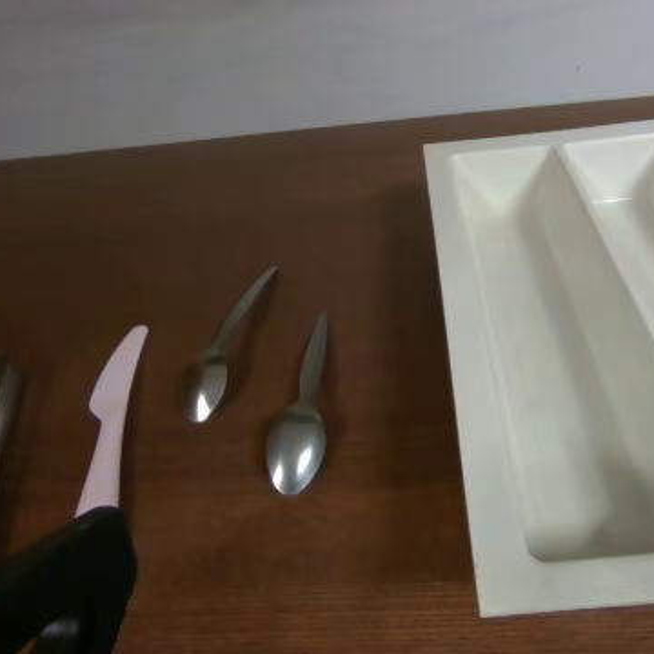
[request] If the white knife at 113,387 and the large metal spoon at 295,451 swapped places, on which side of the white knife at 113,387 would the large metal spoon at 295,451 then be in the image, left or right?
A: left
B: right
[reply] A
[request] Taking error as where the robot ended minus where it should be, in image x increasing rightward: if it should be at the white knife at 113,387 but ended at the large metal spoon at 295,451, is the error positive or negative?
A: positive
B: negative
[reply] A
